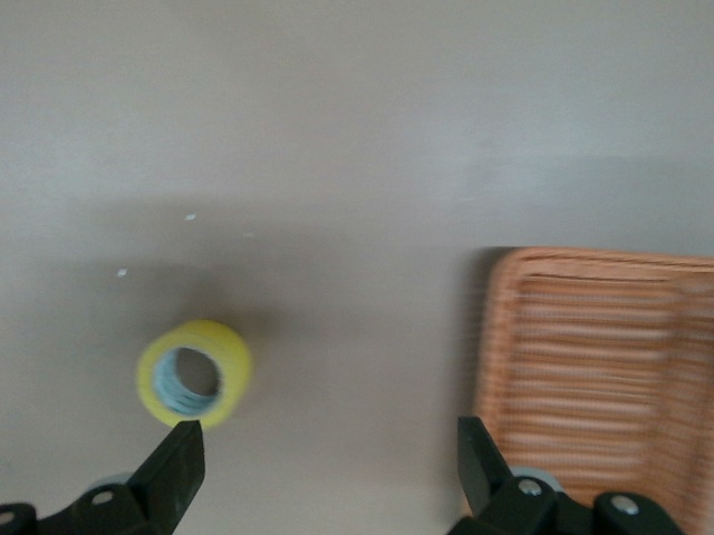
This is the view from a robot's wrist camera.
The 3D distance between the surface at (x=532, y=498) and the surface at (x=223, y=461) comes to 19 inches.
The surface at (x=681, y=301) has a depth from the camera of 18 inches.
Between the surface at (x=443, y=391) and the surface at (x=532, y=498), the lens is nearest to the surface at (x=532, y=498).
In this image, the depth of the surface at (x=45, y=96) is roughly 18 inches.
